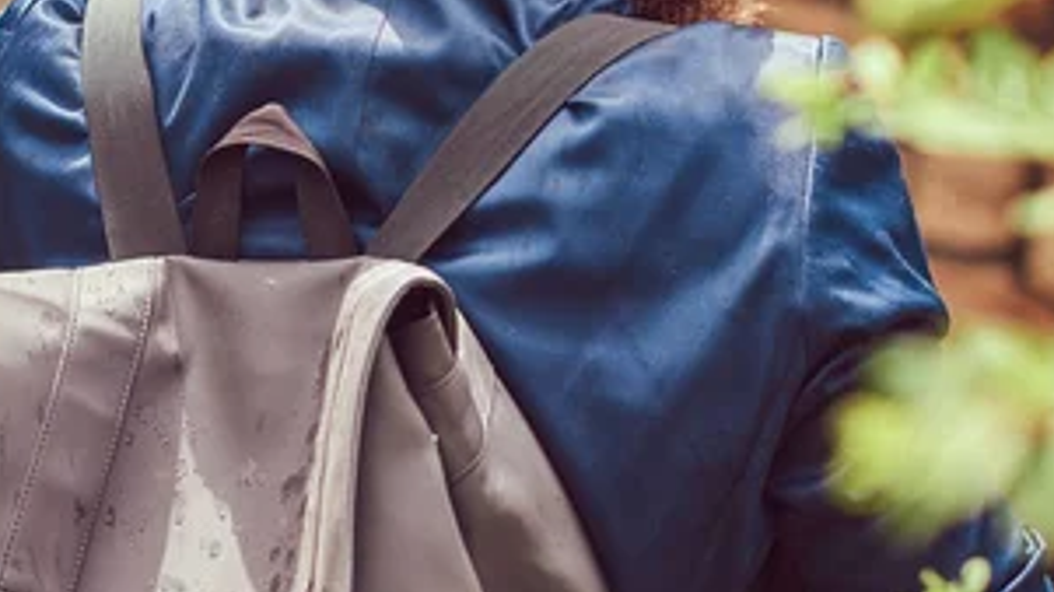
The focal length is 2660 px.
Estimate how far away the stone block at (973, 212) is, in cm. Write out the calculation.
Edges: (908, 181), (1027, 181)
Actual size ≈ 17.3 cm
Size in pixels = 1027 − 908 = 119 px
Depth = focal length × actual size / size in pixels = 2660 × 17.3 / 119 = 386.7 cm
